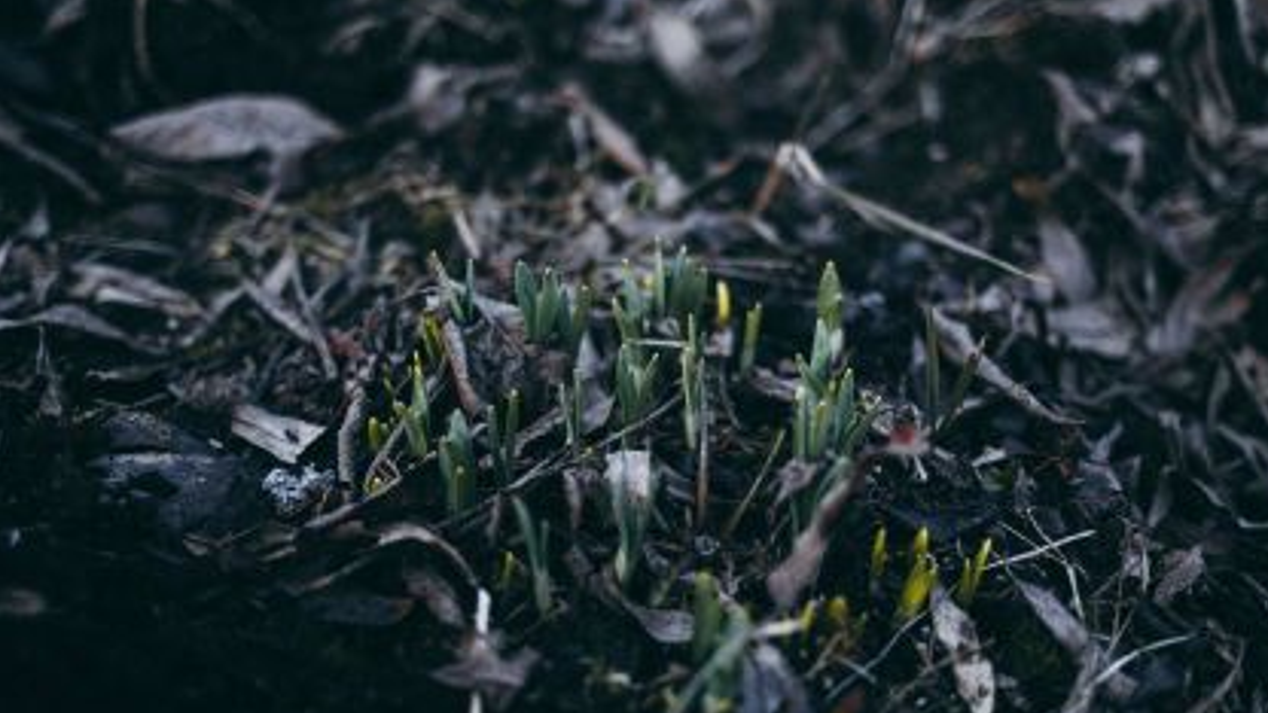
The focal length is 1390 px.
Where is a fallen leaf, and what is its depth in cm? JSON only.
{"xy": [230, 129], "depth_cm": 55.8}
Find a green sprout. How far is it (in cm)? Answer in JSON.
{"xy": [629, 507], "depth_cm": 40.1}
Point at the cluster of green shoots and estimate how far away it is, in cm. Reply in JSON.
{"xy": [641, 397], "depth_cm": 42.8}
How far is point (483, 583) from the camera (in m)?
0.41
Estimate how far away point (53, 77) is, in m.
0.56
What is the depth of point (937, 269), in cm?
52.8
